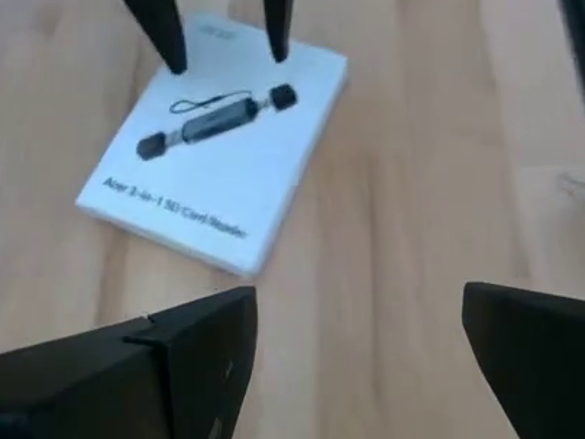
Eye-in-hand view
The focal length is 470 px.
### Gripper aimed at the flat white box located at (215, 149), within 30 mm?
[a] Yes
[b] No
[b]

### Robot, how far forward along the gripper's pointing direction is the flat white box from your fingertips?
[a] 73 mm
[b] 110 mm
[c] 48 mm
[b]

